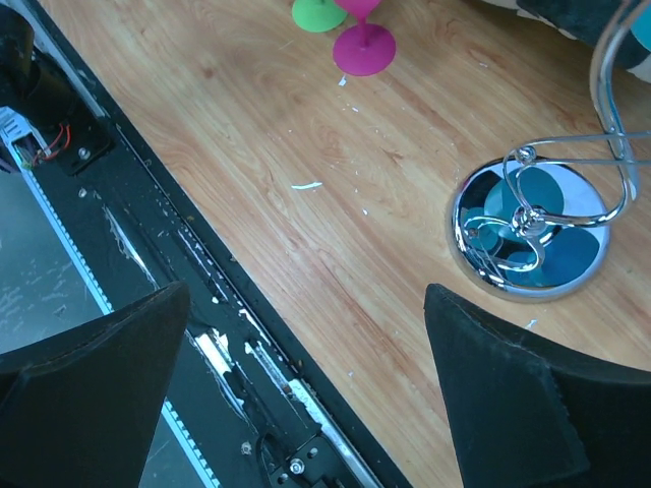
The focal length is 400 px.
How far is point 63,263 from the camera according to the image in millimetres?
457

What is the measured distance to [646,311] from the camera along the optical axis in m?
0.354

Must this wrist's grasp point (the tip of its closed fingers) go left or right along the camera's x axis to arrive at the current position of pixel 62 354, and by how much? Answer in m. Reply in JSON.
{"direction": "left", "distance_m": 0.048}

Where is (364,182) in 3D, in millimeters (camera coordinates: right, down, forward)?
(46, -64, 429)

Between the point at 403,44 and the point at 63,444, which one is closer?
the point at 63,444

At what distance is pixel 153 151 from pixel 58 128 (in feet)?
0.432

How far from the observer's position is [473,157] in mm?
418

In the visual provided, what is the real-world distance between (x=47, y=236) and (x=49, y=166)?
0.311 ft

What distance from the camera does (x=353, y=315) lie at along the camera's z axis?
394 mm

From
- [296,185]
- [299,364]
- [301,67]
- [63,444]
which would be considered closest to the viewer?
[63,444]

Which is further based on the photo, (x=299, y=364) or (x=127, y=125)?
(x=127, y=125)

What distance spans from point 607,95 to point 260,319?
335 mm

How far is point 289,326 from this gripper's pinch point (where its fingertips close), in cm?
26.2

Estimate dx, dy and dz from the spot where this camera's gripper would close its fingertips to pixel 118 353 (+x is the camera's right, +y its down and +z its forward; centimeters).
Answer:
(-4.5, 0.9, -4.9)

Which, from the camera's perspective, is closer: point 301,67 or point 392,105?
point 392,105

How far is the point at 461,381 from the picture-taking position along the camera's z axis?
11.3cm

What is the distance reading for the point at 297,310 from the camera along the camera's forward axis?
404 millimetres

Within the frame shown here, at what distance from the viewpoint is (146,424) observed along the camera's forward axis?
0.116 meters

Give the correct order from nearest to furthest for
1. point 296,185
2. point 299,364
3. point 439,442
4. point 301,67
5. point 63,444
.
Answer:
point 63,444 → point 439,442 → point 299,364 → point 296,185 → point 301,67

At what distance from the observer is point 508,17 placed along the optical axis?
0.456 metres

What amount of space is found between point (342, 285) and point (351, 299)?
17 mm

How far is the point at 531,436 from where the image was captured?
7.6 cm

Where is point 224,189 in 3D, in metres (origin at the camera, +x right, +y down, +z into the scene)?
(-0.113, -0.059, 0.454)

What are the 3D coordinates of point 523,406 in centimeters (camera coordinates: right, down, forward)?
(4.0, 3.3, 7.8)

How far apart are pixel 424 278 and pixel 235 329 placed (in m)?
0.200

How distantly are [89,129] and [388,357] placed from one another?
1.494 ft

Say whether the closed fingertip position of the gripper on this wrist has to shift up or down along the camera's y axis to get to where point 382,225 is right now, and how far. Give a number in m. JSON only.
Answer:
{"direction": "up", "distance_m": 0.036}
